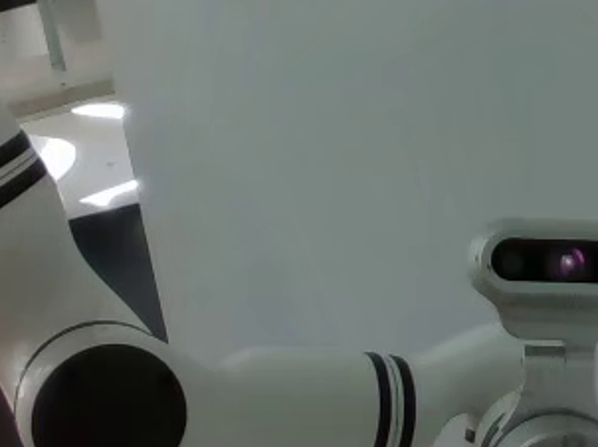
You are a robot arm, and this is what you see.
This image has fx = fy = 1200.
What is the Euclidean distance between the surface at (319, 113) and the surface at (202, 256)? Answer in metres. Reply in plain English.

Measured in 3D, the distance from the surface at (319, 113) to the surface at (202, 256) is 0.127 m.

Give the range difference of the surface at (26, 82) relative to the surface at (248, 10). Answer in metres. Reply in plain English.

Taking the surface at (248, 10) as the reference, the surface at (26, 82) is farther away by 4.850 m.

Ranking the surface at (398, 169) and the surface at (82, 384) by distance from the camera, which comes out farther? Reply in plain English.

Of the surface at (398, 169) and the surface at (82, 384), the one farther from the camera is the surface at (398, 169).

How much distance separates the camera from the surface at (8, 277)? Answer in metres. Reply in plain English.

Looking through the camera, the surface at (8, 277) is about 0.472 m away.

